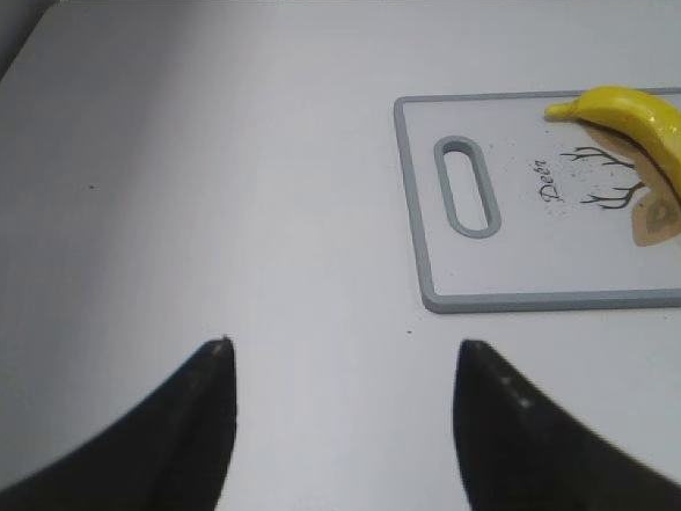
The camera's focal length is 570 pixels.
Please tell me the depth of the surface at (553, 242) as seen from the camera. Use metres.
0.42 metres.
Who's farther from the camera here, the surface at (599, 175) or the surface at (109, 90)?
The surface at (109, 90).
nearer the camera? the surface at (426, 502) or the surface at (65, 108)
The surface at (426, 502).
I want to know how far the surface at (109, 90) is from the surface at (553, 242). Use metres.
0.42 metres.
Give me the depth of the surface at (36, 506). Use metres.
0.06 metres.
Estimate the real-world distance between the surface at (36, 506) and the surface at (599, 175). Use metres.
0.47 metres.
I'd like the distance from the camera to the surface at (158, 458). Use metres.
0.08 metres.
